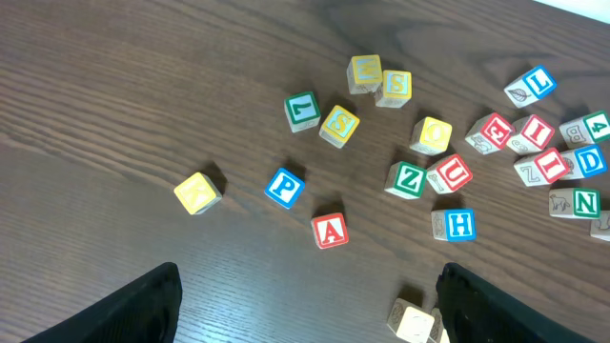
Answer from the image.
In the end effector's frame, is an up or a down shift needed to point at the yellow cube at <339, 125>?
Down
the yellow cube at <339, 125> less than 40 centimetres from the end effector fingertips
Yes
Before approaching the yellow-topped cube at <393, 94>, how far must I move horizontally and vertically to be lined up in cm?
Right 9.0 centimetres, then up 0.2 centimetres
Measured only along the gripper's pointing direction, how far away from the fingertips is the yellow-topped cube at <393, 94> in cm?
Approx. 25.5 centimetres
